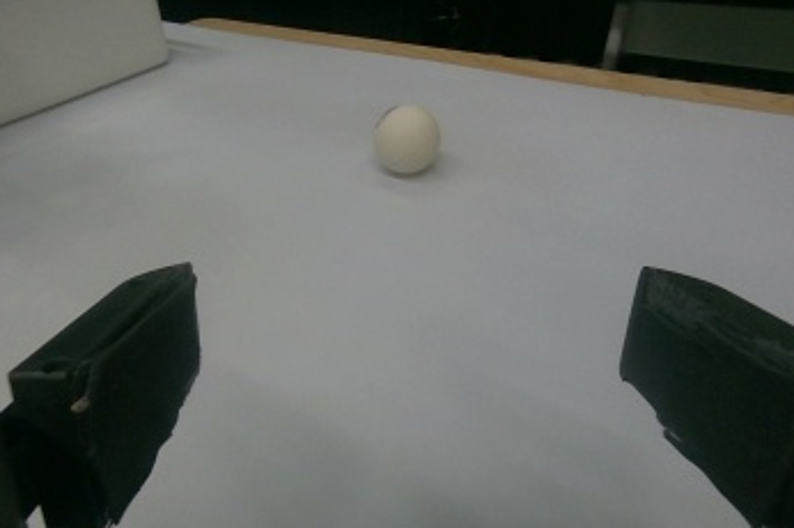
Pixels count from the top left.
Operator: How wide is the table tennis ball at 409,134 where the fingers would close on it?
Robot: About 1.4 inches
Operator: Can you tell how far the table tennis ball at 409,134 is from the camera?
Robot: About 11.0 inches
